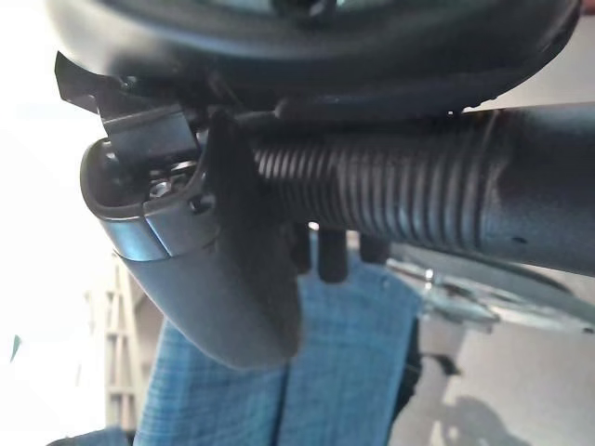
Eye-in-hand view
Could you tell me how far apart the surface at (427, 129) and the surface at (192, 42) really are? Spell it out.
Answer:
two inches
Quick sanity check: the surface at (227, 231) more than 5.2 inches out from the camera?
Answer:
no
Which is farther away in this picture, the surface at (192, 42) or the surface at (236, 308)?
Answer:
the surface at (236, 308)
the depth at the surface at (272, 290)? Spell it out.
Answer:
three inches
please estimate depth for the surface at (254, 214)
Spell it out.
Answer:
three inches
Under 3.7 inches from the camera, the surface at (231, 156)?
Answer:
yes
